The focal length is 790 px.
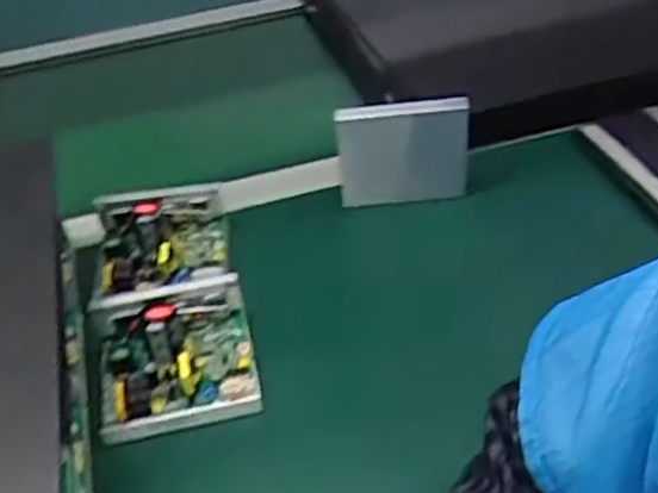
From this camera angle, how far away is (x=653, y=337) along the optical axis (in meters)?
0.33

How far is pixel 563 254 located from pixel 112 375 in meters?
0.45

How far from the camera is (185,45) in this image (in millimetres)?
1087

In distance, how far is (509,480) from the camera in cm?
39.9

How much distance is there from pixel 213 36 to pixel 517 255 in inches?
21.19

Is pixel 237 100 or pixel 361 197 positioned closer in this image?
pixel 361 197

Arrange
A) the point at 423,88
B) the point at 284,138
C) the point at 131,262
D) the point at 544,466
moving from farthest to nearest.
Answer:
1. the point at 284,138
2. the point at 423,88
3. the point at 131,262
4. the point at 544,466

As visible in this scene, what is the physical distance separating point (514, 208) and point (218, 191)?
0.28 metres

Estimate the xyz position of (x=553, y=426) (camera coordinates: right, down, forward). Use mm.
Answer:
(109, 88, 390)

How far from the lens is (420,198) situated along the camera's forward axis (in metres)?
0.74

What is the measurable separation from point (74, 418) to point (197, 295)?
0.13 meters

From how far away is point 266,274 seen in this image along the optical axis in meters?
0.80

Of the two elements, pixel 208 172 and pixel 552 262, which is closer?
pixel 552 262

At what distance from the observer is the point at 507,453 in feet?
1.36

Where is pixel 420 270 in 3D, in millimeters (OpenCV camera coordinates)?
(92, 25, 808)

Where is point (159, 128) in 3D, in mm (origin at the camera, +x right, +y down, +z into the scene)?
(-222, -155, 1033)

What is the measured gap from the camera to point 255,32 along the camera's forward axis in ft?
3.66

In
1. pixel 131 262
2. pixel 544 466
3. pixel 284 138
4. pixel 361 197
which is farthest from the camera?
pixel 284 138

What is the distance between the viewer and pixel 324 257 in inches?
31.14

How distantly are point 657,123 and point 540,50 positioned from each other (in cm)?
15.9

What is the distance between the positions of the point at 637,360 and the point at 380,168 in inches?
16.00

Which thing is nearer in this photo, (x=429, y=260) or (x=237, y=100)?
(x=429, y=260)

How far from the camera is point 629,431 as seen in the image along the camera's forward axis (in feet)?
1.11
